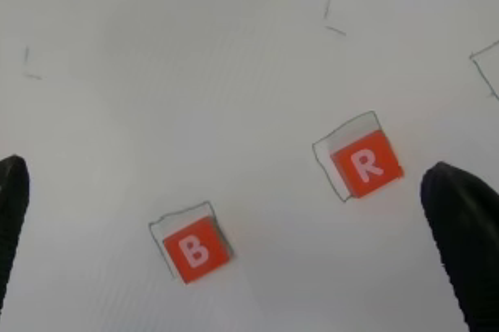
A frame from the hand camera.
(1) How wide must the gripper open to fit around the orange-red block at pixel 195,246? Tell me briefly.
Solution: roughly 1.3 in
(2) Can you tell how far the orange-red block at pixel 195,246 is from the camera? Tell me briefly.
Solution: The camera is 12.0 in from the orange-red block at pixel 195,246.
